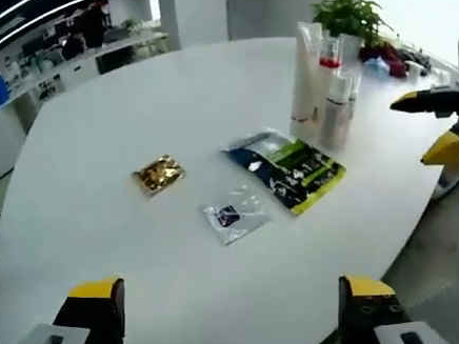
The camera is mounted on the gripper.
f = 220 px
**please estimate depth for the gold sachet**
12.1 inches

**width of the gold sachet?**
2.2 inches

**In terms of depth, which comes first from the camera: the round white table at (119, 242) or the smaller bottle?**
the round white table

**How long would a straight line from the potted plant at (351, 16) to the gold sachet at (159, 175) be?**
38.8 inches

